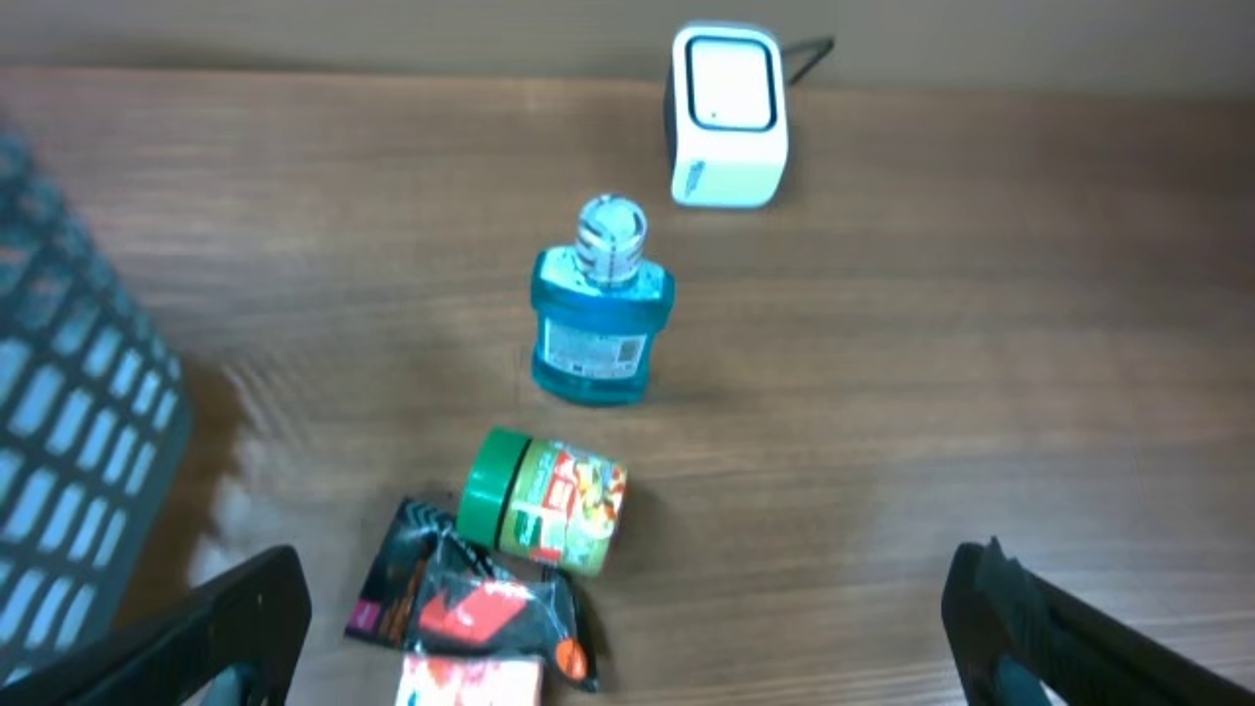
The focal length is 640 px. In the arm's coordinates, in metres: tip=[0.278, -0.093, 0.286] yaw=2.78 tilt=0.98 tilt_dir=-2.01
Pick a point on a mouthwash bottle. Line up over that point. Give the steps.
Mouthwash bottle: pixel (602, 293)
Where the gripper would land: (561, 673)
Error right in the picture ≈ 0.008 m
Error up in the picture ≈ 0.166 m
Picture right, in the arm's axes = (cos(yaw), sin(yaw)) = (cos(2.78), sin(2.78)) = (-0.935, 0.354)
Picture up, in the arm's axes = (-sin(yaw), cos(yaw)) = (-0.354, -0.935)
Move = error right · picture right + error up · picture up = 0.008 · (-0.935, 0.354) + 0.166 · (-0.354, -0.935) = (-0.066, -0.152) m
New position = tip + move = (0.278, -0.093) + (-0.066, -0.152) = (0.212, -0.245) m
Length of the move = √((-0.066)² + (-0.152)²) = 0.166 m
Lined up before moving (within 0.02 m)? 0.166 ≥ 0.02, so no
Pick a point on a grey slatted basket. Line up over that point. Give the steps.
Grey slatted basket: pixel (93, 399)
Where the gripper would land: (561, 673)
Error right in the picture ≈ -0.220 m
Error up in the picture ≈ 0.104 m
Picture right, in the arm's axes = (cos(yaw), sin(yaw)) = (cos(2.78), sin(2.78)) = (-0.935, 0.354)
Picture up, in the arm's axes = (-sin(yaw), cos(yaw)) = (-0.354, -0.935)
Move = error right · picture right + error up · picture up = -0.220 · (-0.935, 0.354) + 0.104 · (-0.354, -0.935) = (0.169, -0.175) m
New position = tip + move = (0.278, -0.093) + (0.169, -0.175) = (0.447, -0.268) m
Length of the move = √(0.169² + (-0.175)²) = 0.243 m
Lined up before moving (within 0.02 m)? 0.243 ≥ 0.02, so no
